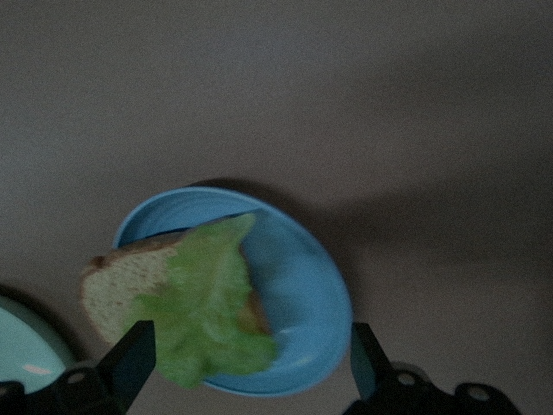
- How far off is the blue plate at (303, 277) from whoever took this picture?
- 24.4 centimetres.
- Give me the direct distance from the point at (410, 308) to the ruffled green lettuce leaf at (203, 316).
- 14.6 centimetres.
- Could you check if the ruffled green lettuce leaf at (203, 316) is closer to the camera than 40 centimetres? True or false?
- True.
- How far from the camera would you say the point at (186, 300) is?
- 23.3 centimetres.
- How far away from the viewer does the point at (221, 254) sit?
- 22.6 centimetres.
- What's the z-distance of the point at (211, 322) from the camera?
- 23.6 centimetres.
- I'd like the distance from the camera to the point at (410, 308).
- 23.5 centimetres.
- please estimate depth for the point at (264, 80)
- 20.0 centimetres.
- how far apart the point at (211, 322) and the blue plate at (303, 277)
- 7.3 centimetres.
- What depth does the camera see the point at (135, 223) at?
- 26.2 centimetres.
